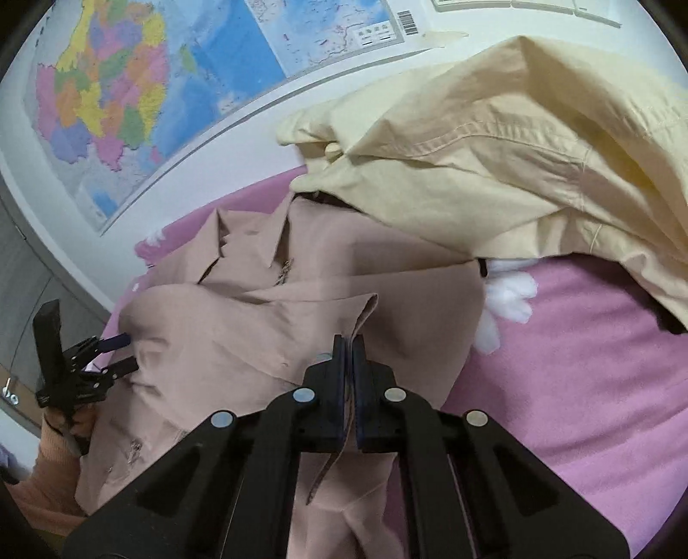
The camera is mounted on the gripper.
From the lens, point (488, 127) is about 11cm away.
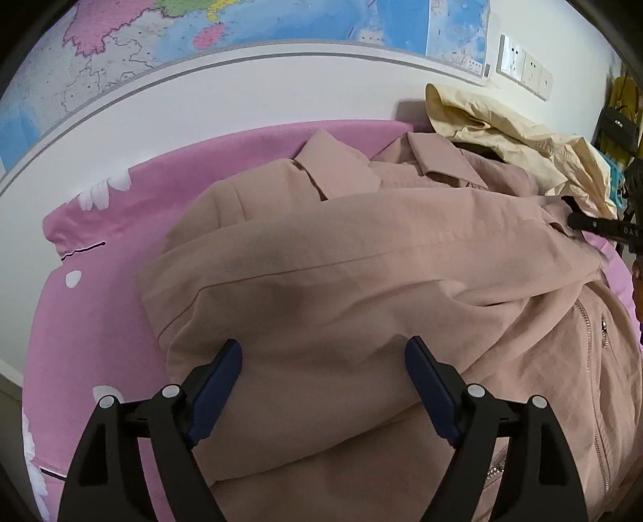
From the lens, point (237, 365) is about 10cm away.
